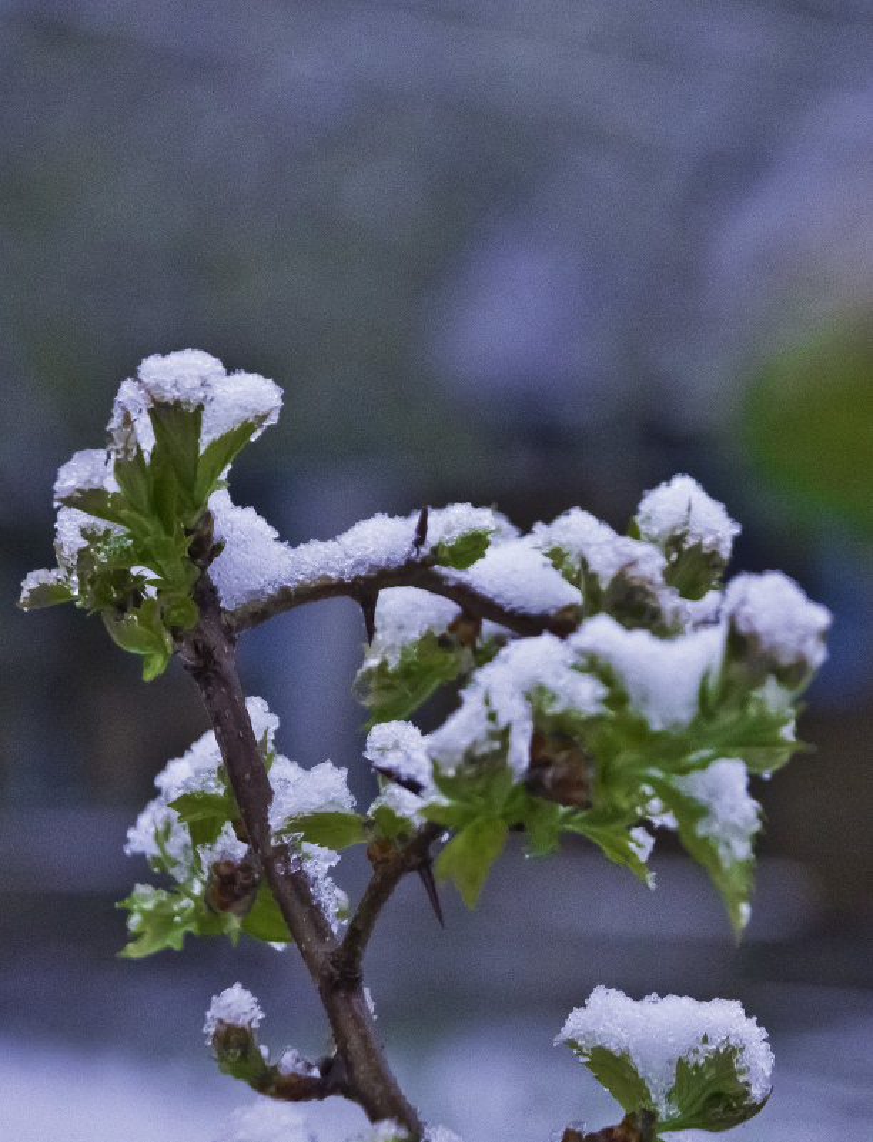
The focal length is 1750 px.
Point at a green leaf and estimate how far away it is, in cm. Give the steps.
Pixel: (410, 677)
Endpoints: (365, 705), (462, 647)
Size in the image = √((462 − 365)² + (705 − 647)²) = 113 px
Physical size ≈ 1.3 cm
Distance = focal length × physical size / size in the image = 1750 × 1.3 / 113 = 20.1 cm
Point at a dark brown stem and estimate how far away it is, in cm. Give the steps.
Pixel: (286, 868)
Endpoints: (196, 590), (414, 1134)
Size in the image = √((414 − 196)² + (1134 − 590)²) = 586 px
Physical size ≈ 6.8 cm
Distance = focal length × physical size / size in the image = 1750 × 6.8 / 586 = 20.3 cm
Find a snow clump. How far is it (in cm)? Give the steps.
Pixel: (669, 1037)
Endpoints: (567, 1020), (772, 1054)
Size in the image = √((772 − 567)² + (1054 − 1020)²) = 208 px
Physical size ≈ 2.7 cm
Distance = focal length × physical size / size in the image = 1750 × 2.7 / 208 = 22.7 cm
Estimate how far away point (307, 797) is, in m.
0.214
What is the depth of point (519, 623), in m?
0.195
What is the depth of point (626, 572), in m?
0.183
